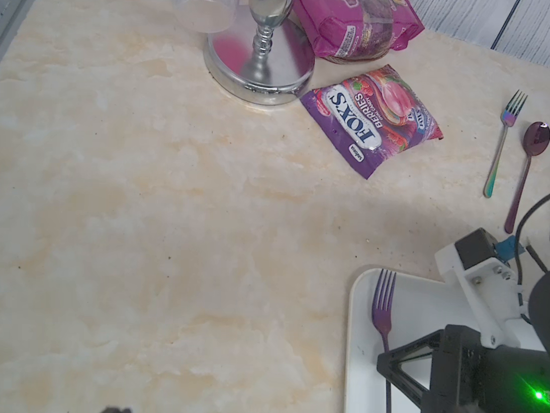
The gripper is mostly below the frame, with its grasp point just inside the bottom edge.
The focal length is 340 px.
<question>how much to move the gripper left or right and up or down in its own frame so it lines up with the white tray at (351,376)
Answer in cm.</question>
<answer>7.0 centimeters right, then 17.9 centimeters down</answer>
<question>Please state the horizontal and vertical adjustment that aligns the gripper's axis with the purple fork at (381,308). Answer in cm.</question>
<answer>10.6 centimeters right, then 14.3 centimeters down</answer>
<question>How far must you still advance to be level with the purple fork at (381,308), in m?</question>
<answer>0.204 meters</answer>
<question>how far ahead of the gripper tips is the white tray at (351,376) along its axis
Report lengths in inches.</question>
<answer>6.2 inches</answer>
